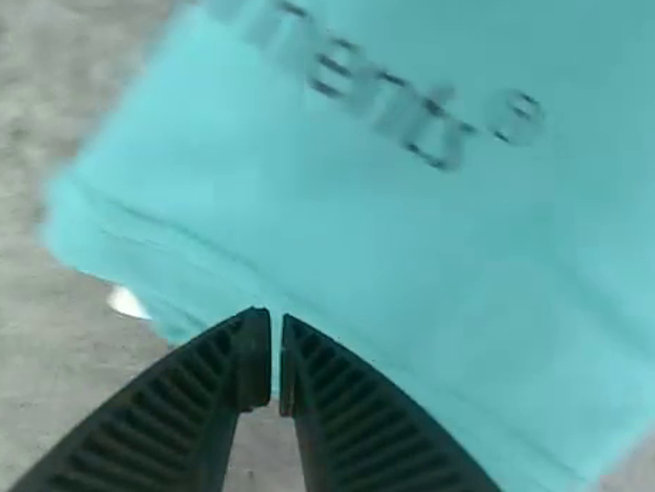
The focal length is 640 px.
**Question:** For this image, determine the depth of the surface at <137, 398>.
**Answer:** About 0.103 m.

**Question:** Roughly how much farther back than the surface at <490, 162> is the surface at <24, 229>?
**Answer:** About 0.058 m.

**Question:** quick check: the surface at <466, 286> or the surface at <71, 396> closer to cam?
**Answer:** The surface at <466, 286>.

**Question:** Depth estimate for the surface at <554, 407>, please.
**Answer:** About 0.172 m.

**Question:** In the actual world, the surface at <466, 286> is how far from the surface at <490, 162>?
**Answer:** About 0.033 m.

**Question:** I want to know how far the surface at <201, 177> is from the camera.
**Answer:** About 0.162 m.

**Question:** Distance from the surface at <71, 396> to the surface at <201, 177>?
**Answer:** About 0.133 m.

